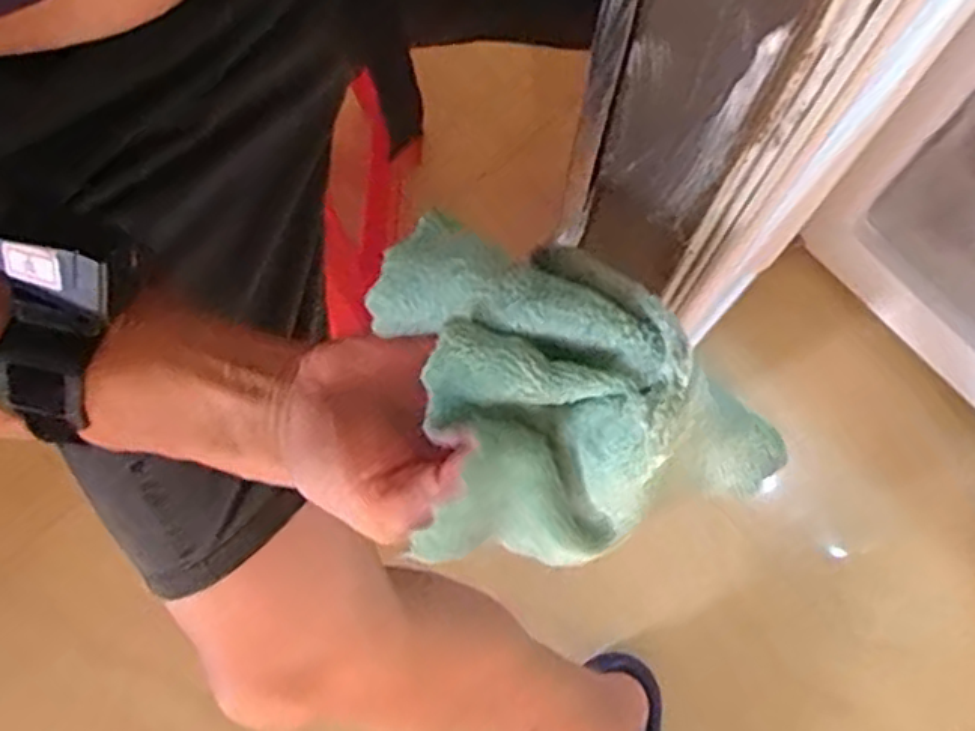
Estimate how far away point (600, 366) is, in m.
0.271
